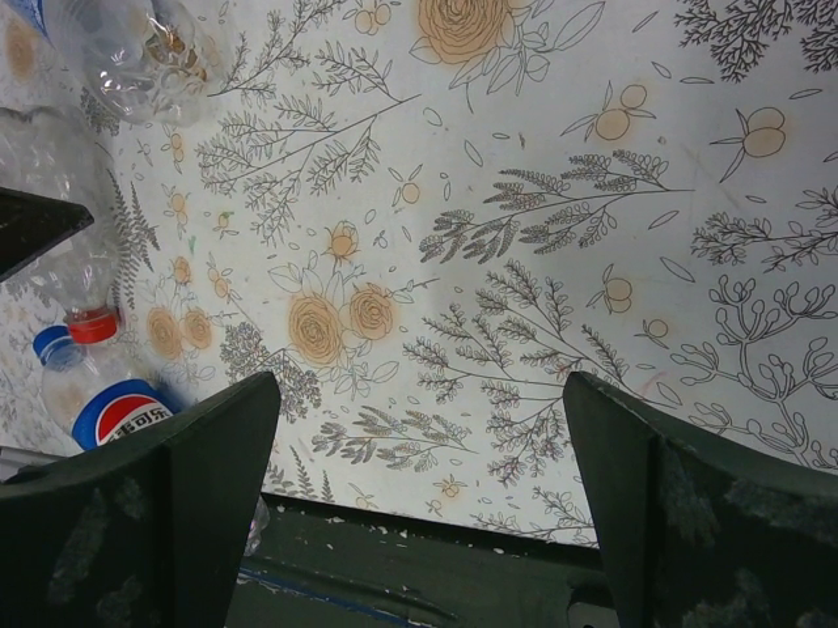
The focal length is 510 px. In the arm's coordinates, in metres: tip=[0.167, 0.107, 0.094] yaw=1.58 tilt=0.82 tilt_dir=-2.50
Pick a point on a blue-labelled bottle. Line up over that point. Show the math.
Blue-labelled bottle: at (111, 407)
Spot straight below the gripper: (526, 325)
Gap right in the image ≈ -0.272 m
Gap up in the image ≈ -0.082 m
Image right, in the arm's axes = (cos(yaw), sin(yaw)) = (cos(1.58), sin(1.58)) = (-0.009, 1.000)
Image up, in the arm's axes = (-sin(yaw), cos(yaw)) = (-1.000, -0.009)
Move = gap right * image right + gap up * image up = -0.272 * (-0.009, 1.000) + (-0.082) * (-1.000, -0.009) = (0.084, -0.271) m
Target = tip + move = (0.167, 0.107) + (0.084, -0.271) = (0.251, -0.164) m
Length of the move = sqrt(0.084^2 + (-0.271)^2) = 0.284 m
Already lined up (within 0.02 m)? 0.284 >= 0.02, so no
